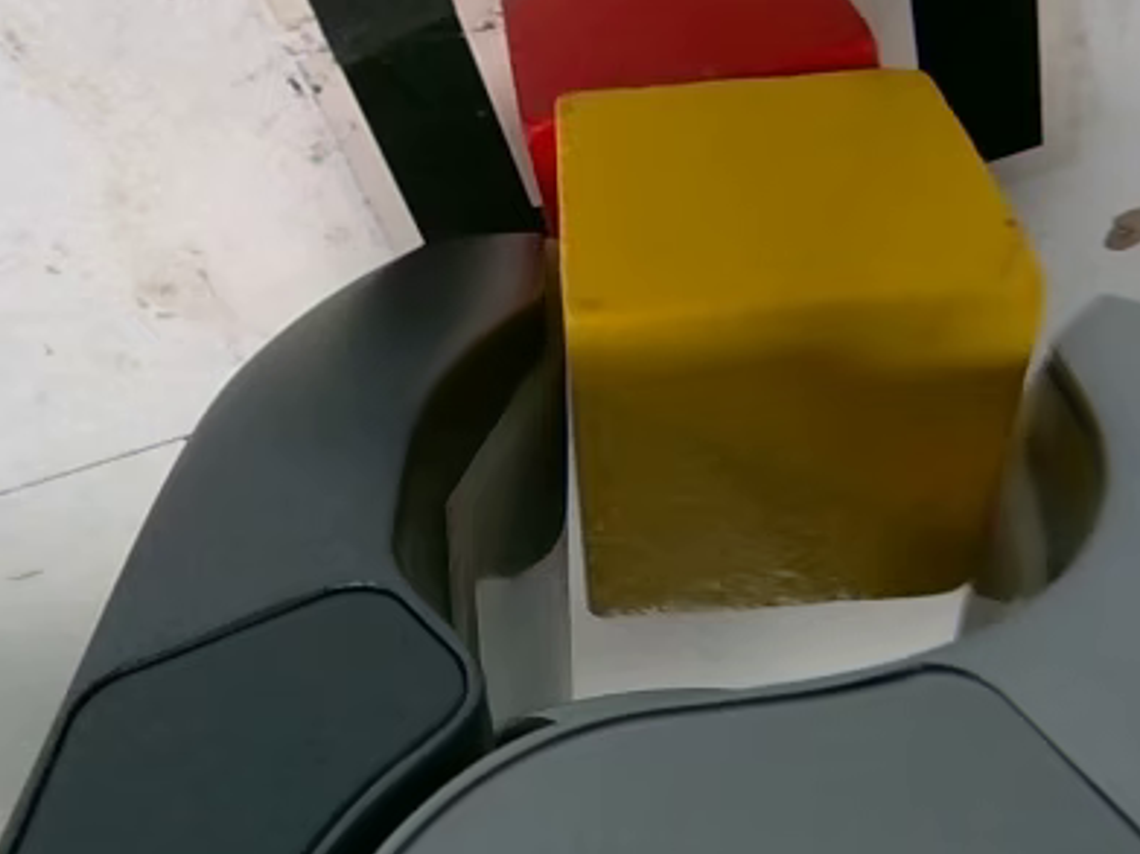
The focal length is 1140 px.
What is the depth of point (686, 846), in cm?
5.6
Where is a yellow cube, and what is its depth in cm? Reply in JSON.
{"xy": [768, 246], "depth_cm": 9.4}
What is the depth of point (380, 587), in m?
0.075
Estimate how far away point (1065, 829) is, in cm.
5.5
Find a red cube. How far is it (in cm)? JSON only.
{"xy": [677, 16], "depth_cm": 13.9}
